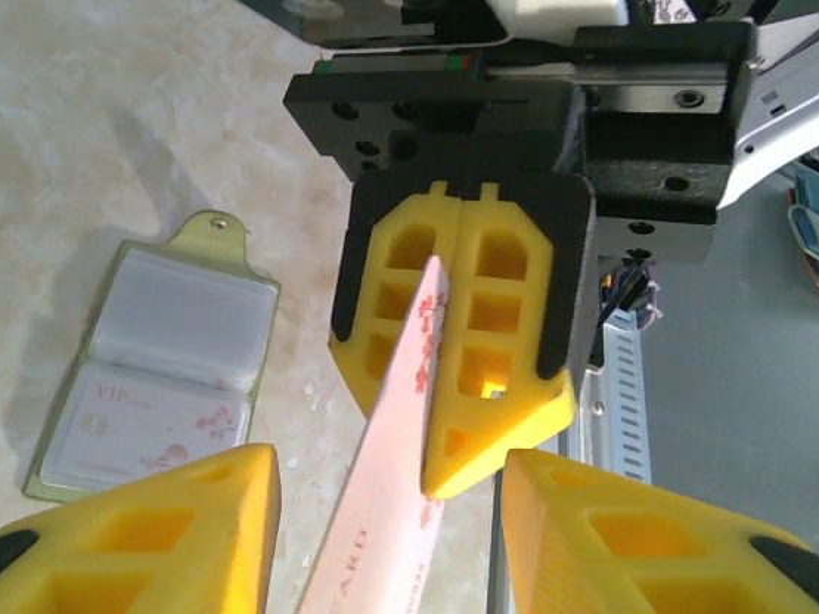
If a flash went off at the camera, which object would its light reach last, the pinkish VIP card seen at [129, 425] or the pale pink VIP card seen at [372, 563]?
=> The pinkish VIP card
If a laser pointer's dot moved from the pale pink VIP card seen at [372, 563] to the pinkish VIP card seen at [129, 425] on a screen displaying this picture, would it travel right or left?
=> Left
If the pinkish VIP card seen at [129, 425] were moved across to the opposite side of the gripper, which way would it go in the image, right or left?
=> Right
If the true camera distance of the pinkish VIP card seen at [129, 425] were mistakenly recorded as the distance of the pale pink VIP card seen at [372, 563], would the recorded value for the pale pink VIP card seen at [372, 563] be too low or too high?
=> Too high
